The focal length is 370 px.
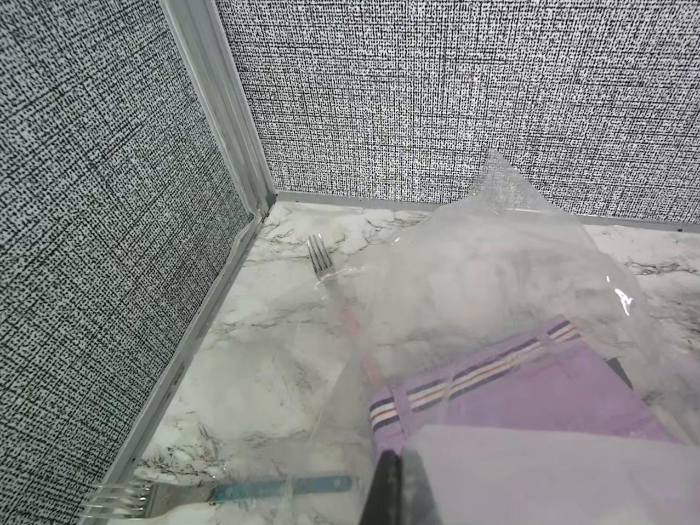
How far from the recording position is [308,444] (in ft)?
1.122

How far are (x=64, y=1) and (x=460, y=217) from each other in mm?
446

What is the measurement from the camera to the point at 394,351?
387 mm

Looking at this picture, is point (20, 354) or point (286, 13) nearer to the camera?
point (20, 354)

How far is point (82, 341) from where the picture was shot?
0.377 meters

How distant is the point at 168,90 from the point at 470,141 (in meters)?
0.372

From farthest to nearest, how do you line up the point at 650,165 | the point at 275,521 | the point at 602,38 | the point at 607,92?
1. the point at 650,165
2. the point at 607,92
3. the point at 602,38
4. the point at 275,521

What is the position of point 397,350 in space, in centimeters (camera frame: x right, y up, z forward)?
(5.3, -8.8, 38.8)

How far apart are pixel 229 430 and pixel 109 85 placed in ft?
1.083

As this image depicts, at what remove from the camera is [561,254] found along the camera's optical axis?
432 millimetres

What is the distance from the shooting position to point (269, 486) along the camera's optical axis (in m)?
0.324

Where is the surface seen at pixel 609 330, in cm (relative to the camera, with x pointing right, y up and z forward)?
(28.1, -6.8, 36.6)

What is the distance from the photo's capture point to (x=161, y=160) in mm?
443

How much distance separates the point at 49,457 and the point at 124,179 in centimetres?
24.9

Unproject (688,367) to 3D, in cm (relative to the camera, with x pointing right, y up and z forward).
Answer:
(33.8, -9.8, 32.9)

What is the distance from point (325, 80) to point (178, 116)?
18.2 cm

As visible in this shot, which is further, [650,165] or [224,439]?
[650,165]

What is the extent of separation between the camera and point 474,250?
1.487ft

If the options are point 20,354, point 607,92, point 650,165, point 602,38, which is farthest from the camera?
point 650,165

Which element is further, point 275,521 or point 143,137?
point 143,137

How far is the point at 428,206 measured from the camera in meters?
0.538

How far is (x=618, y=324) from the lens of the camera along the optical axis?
36.8 cm

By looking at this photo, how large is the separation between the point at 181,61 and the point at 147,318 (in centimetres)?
28.1
